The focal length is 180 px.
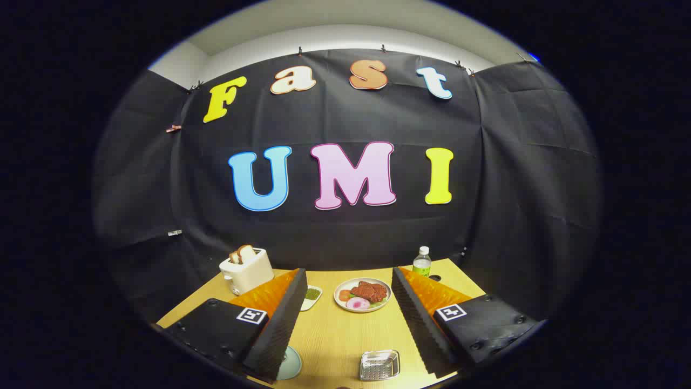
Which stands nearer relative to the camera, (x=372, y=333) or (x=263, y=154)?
(x=372, y=333)

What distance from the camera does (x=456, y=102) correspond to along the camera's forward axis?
67.7 cm

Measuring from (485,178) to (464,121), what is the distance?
0.36 meters

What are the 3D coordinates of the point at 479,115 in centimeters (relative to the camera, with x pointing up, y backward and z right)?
(56.7, -69.2, 74.9)

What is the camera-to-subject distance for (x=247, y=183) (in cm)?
69.6

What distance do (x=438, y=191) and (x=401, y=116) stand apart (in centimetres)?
42.4

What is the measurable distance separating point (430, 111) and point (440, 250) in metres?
0.80

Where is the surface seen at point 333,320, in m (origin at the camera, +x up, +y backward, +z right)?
(-0.409, -0.418, -0.049)

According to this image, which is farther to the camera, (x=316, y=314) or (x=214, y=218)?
(x=214, y=218)

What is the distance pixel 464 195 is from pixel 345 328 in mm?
828

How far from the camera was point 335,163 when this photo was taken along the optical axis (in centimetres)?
69.2

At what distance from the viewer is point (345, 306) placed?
1.569 feet

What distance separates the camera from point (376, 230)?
2.461ft

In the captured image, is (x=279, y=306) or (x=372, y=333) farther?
(x=372, y=333)

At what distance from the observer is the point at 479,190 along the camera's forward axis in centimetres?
77.3

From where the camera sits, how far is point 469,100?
67.6 cm

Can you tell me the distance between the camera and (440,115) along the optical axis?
68.6 cm
